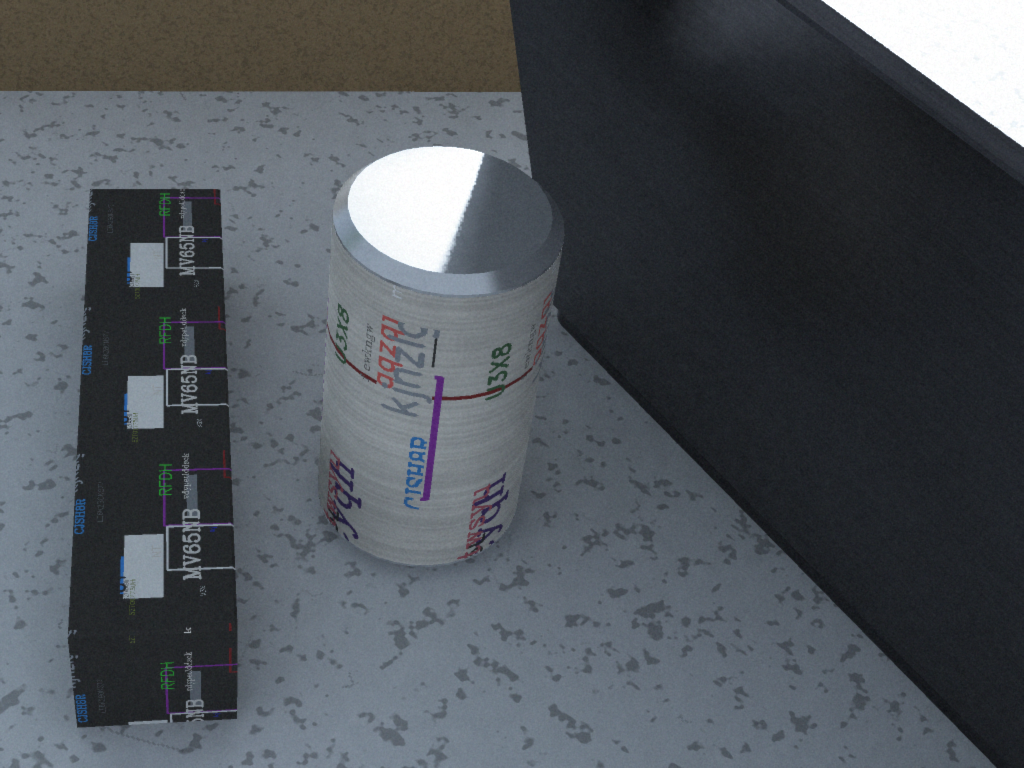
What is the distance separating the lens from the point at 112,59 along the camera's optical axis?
0.691 m

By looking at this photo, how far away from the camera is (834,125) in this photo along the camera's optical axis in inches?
15.54

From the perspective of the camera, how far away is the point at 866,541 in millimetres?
500

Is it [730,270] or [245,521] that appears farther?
[245,521]

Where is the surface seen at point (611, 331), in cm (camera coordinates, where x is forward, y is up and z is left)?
(58.7, 1.8, -3.5)

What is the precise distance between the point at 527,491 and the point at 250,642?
0.363 ft

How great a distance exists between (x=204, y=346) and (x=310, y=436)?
0.056 m

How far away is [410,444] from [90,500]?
9.4 cm

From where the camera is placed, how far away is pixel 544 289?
1.545 ft

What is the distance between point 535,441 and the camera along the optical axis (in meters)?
0.582

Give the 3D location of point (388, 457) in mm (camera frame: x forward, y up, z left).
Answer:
(498, -22, 37)

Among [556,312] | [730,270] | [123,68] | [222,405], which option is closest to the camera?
[730,270]

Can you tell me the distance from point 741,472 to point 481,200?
0.460 ft

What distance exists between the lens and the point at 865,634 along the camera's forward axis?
21.03 inches

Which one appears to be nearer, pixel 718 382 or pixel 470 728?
pixel 470 728

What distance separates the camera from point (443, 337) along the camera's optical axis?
463mm

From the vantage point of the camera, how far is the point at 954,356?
403 millimetres
